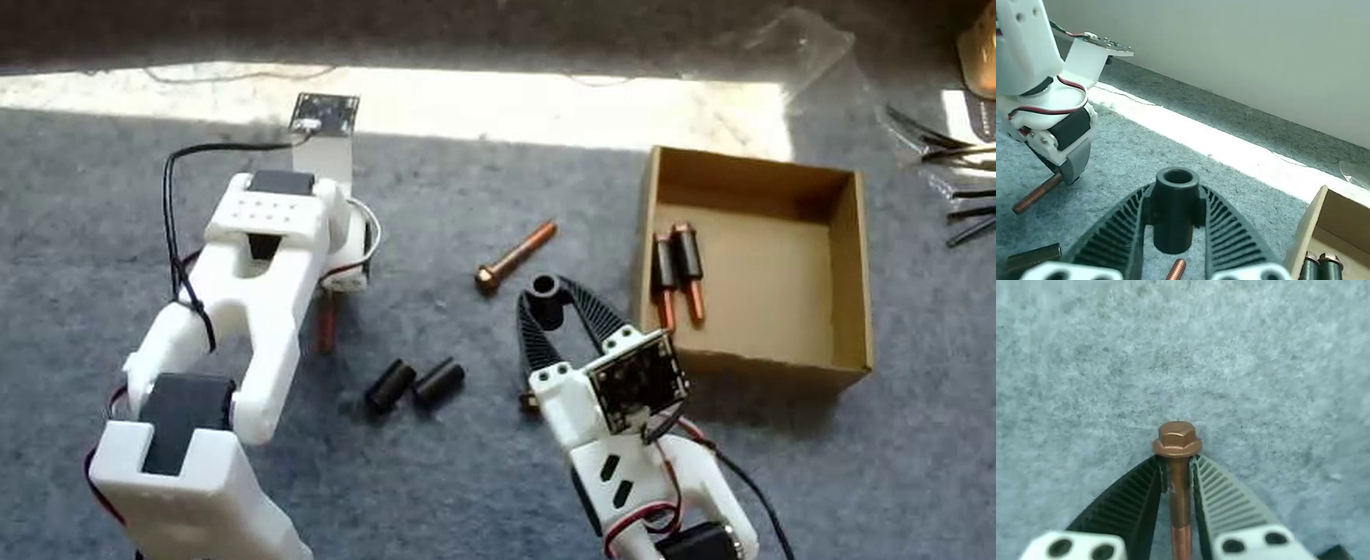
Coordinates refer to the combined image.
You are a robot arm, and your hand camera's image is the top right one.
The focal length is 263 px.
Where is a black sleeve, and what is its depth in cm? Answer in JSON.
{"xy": [1172, 216], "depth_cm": 11.7}
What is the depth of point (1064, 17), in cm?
58.9
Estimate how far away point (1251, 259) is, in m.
0.080
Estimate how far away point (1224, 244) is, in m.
0.087
